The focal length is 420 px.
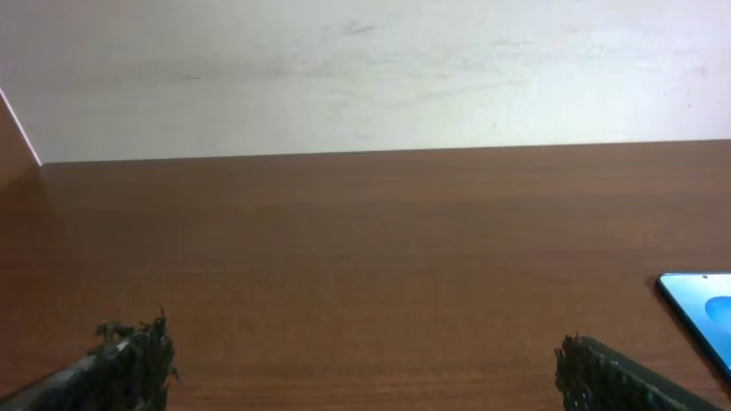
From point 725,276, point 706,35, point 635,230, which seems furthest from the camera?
point 706,35

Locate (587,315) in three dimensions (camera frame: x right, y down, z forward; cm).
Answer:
(17.4, 8.6, 32.6)

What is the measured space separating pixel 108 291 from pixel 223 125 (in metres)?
0.301

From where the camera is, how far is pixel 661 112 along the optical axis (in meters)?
0.572

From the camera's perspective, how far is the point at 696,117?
574 millimetres

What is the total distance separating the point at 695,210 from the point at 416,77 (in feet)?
1.173

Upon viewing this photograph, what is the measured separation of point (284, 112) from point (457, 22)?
260 mm

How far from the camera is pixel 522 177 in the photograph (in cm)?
53.0

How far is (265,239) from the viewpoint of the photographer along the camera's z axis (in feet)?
1.456

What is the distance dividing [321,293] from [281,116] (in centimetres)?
32.1

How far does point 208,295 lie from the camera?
37.4 cm

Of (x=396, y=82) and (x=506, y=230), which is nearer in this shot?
(x=506, y=230)

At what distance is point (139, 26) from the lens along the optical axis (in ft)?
1.797

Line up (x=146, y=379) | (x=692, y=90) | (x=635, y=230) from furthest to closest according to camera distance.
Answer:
1. (x=692, y=90)
2. (x=635, y=230)
3. (x=146, y=379)

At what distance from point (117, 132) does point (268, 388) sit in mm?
508

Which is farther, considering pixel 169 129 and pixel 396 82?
pixel 169 129

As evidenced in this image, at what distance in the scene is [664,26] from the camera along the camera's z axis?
20.35 inches

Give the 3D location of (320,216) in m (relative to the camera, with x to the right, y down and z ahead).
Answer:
(-0.050, 0.012, 0.478)

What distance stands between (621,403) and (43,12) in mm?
714

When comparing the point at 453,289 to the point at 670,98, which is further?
the point at 670,98

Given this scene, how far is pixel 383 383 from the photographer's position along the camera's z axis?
286 mm

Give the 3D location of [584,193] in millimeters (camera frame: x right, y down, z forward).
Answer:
(256, -14, 486)

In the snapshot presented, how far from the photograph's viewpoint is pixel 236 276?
395 millimetres
